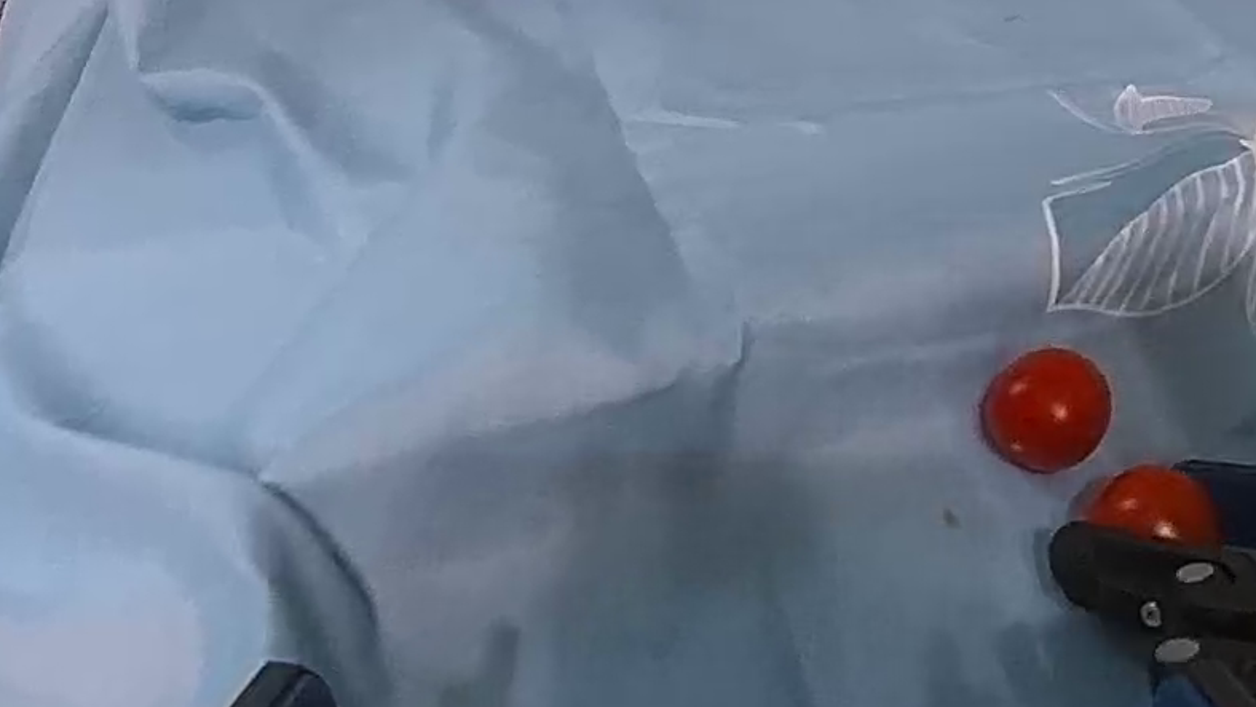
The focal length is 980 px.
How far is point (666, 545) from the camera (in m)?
0.213
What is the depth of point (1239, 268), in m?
0.248
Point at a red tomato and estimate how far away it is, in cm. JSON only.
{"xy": [1050, 399], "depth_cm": 21.7}
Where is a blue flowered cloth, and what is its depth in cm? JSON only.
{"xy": [465, 233], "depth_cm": 22.9}
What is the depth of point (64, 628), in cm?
17.5
